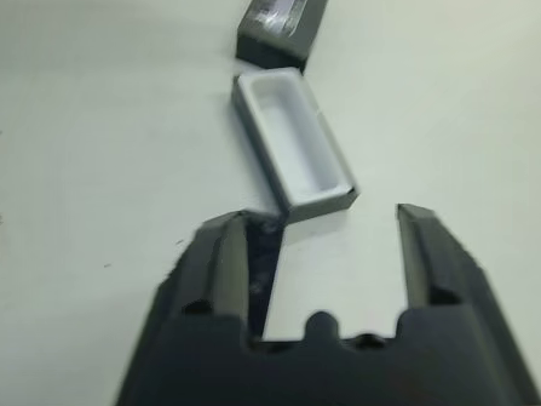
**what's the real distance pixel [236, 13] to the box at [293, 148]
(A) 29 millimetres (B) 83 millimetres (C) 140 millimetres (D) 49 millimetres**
C

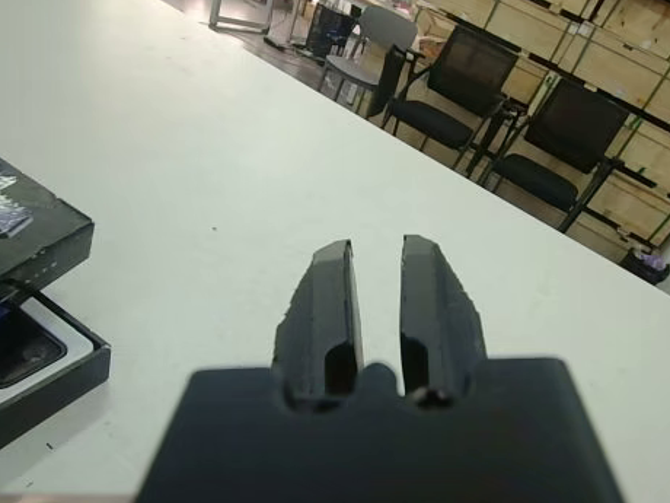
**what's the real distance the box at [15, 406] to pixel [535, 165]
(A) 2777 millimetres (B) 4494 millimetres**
A

